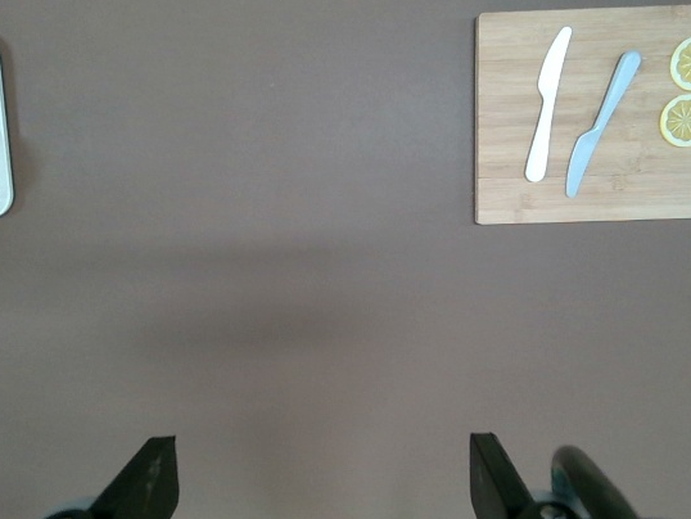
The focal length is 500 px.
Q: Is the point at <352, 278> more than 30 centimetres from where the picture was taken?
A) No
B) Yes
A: B
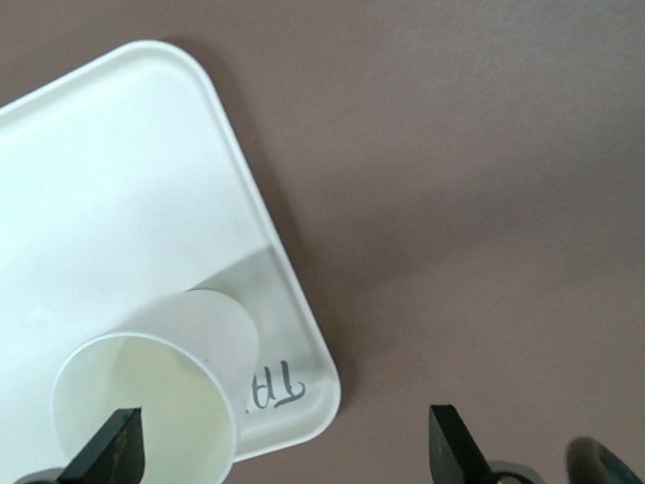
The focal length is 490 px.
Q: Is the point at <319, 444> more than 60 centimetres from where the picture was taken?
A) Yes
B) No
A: B
